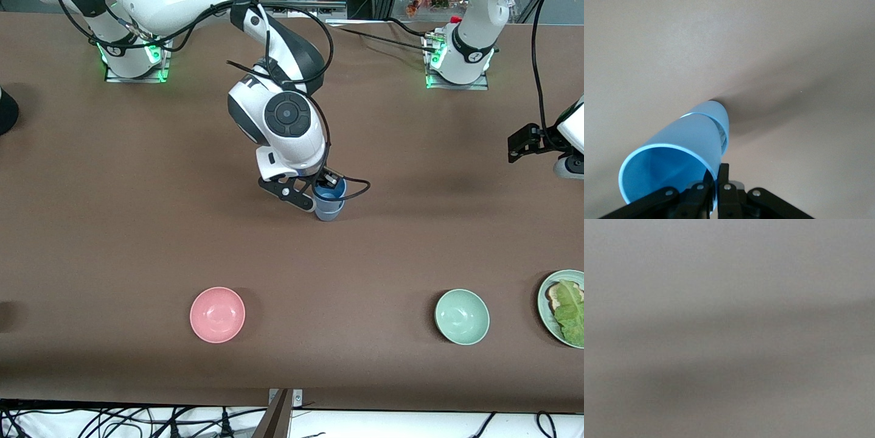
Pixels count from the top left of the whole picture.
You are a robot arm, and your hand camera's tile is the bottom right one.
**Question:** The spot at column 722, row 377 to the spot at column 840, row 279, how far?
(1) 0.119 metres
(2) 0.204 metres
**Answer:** 2

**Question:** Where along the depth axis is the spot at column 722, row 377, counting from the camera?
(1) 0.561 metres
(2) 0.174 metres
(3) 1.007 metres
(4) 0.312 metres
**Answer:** 1

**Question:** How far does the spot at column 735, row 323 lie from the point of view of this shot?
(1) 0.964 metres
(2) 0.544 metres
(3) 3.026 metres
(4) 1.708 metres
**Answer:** 2

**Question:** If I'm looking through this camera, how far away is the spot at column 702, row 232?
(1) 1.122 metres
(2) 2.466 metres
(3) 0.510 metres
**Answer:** 3

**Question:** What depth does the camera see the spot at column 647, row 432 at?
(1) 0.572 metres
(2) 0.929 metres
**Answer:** 1

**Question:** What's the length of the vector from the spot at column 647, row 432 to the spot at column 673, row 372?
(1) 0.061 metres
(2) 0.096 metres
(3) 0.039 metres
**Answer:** 2

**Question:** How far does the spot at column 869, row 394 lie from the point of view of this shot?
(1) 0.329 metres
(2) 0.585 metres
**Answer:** 2

